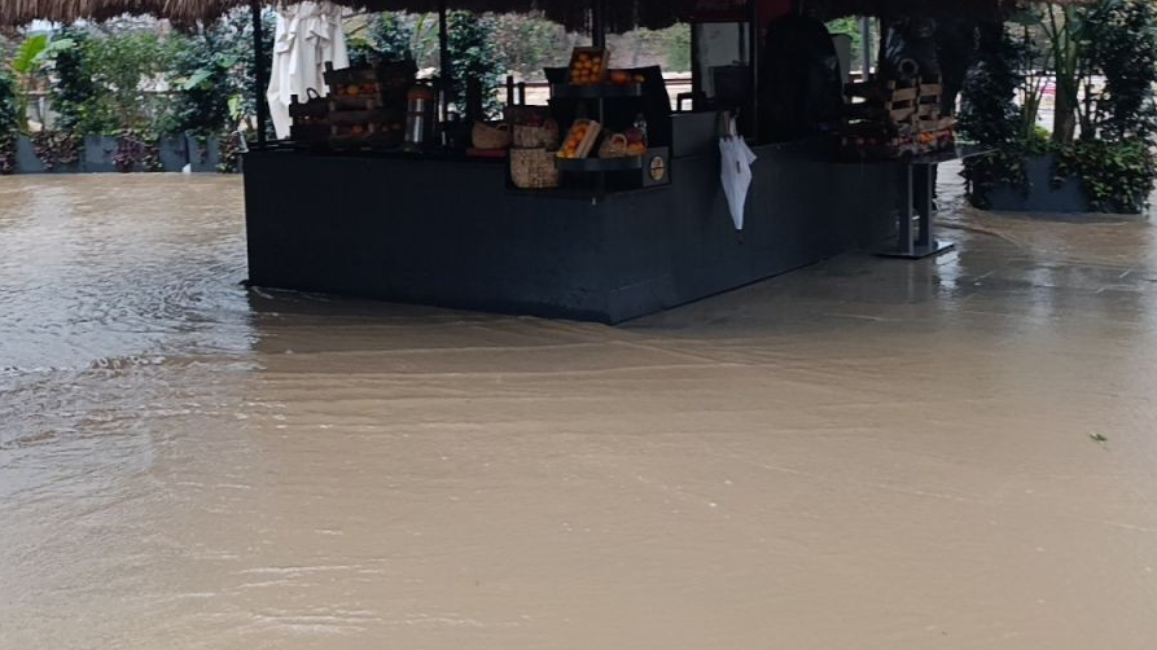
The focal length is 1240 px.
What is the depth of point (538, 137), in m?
7.152
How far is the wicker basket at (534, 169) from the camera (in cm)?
717.6
